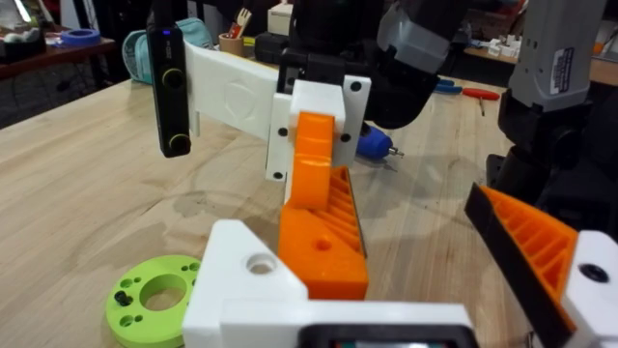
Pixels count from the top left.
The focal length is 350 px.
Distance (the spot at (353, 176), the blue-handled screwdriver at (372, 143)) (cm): 5.9
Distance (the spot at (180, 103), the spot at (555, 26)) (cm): 32.9
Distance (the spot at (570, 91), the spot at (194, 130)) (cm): 35.5
